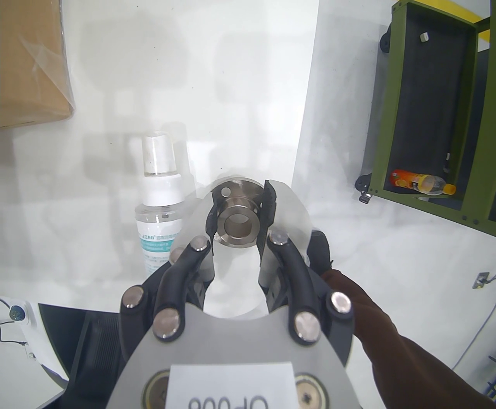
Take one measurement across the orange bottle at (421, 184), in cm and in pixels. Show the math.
Actual span ≈ 6.2 cm
Edge pixels: (420, 193), (424, 174)
Span in pixels = √((424 − 420)² + (193 − 174)²) = 19 px
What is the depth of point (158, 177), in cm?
12.0
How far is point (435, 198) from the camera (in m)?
0.59
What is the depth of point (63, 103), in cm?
12.2
